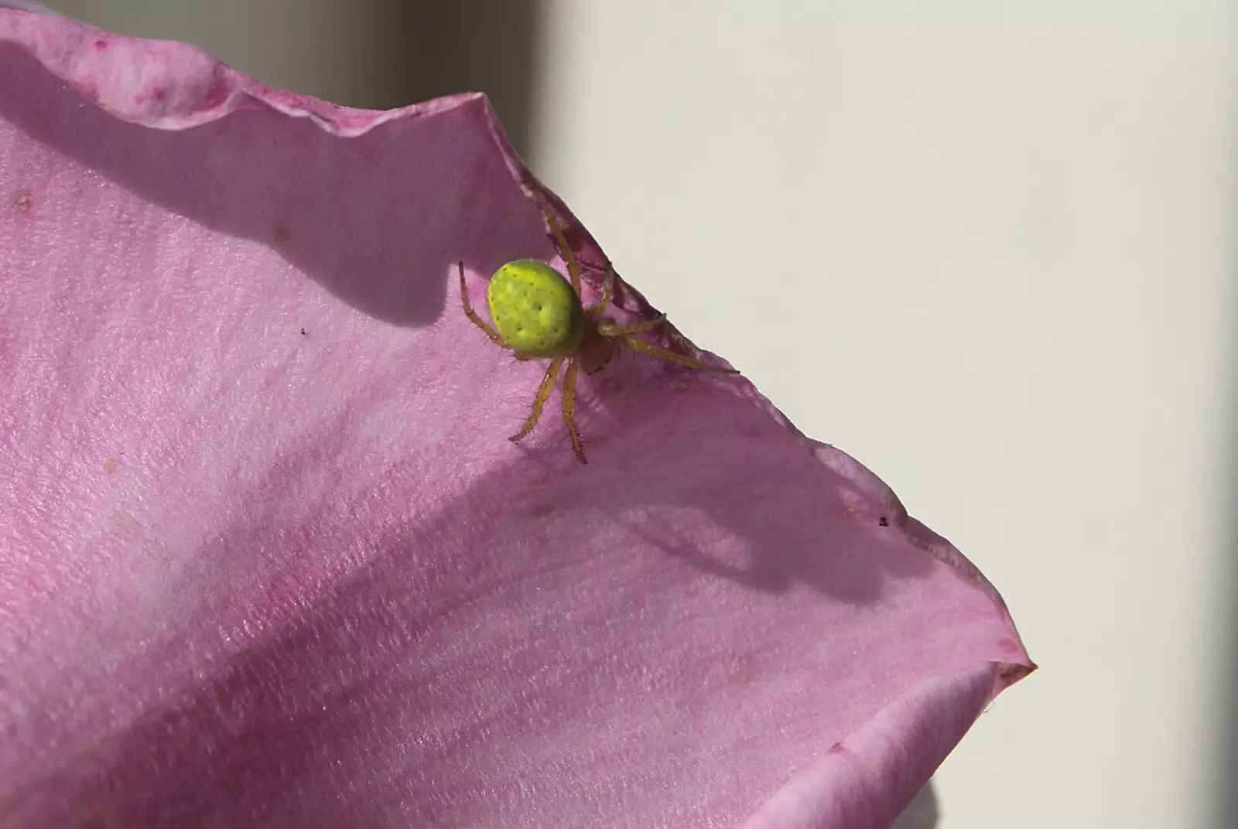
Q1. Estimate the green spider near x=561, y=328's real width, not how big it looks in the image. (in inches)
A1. 0.3 in

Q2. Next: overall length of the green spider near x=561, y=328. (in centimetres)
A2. 1.2 cm

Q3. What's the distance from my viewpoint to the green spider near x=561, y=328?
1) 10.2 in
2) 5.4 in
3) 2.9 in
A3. 3) 2.9 in

